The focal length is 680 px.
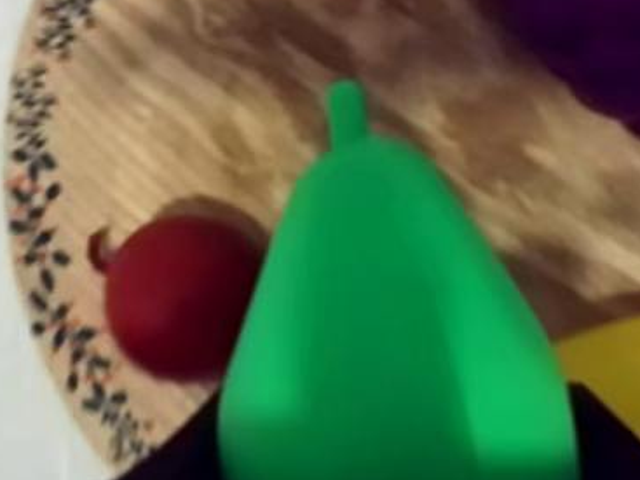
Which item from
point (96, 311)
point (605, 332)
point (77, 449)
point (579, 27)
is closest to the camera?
point (579, 27)

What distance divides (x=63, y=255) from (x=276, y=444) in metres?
0.144

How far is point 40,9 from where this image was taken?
0.206 m

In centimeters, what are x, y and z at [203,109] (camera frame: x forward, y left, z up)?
(19.9, 3.5, 3.9)

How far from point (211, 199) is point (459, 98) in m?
0.078

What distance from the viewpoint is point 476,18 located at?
0.574ft

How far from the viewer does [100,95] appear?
20.5 cm

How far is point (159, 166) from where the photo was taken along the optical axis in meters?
0.204

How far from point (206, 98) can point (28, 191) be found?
7.2 cm

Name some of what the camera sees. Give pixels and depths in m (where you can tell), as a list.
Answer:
- round wooden board [171,67]: 0.199 m
- green pear [398,384]

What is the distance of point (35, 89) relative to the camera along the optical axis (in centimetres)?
21.0

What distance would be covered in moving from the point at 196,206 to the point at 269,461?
11.9 centimetres

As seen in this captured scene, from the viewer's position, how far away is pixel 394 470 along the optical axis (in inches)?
3.51

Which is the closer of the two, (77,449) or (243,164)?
(243,164)

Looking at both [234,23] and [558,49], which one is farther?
[234,23]

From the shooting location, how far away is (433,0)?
17.7cm

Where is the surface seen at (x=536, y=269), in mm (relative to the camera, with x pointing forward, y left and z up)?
(180, -59, -8)

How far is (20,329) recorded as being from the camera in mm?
236
